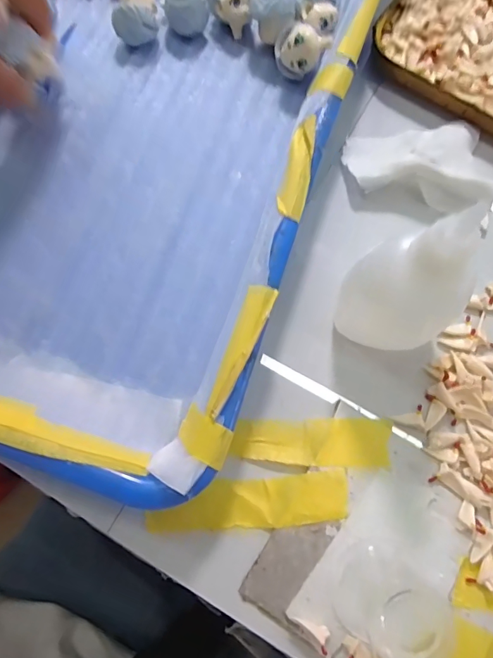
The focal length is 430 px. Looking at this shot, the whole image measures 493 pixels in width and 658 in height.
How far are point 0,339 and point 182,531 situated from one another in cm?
12.1

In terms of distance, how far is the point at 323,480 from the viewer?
0.591 ft

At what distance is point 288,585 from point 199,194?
18.2 cm

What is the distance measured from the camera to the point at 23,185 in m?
0.22

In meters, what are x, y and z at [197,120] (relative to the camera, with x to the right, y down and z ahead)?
(-0.026, -0.110, 0.230)

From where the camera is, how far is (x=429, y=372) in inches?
7.72

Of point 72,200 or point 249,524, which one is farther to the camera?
point 72,200

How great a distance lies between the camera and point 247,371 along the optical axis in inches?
6.77

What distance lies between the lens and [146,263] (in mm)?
210

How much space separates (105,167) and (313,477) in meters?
0.18

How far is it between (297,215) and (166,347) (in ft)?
0.28

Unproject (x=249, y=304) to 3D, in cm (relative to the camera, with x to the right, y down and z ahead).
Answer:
(0.1, -1.0, 17.7)

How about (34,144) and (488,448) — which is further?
(34,144)

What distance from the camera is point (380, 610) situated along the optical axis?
0.16 m

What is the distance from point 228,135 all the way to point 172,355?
0.12m

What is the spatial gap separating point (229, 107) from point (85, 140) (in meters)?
0.08

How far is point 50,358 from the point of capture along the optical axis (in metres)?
0.20

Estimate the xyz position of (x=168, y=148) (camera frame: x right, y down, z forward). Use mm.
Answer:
(-40, -93, 224)

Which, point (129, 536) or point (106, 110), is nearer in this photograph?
point (129, 536)

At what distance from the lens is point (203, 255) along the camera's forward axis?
8.30 inches

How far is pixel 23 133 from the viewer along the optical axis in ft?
0.73
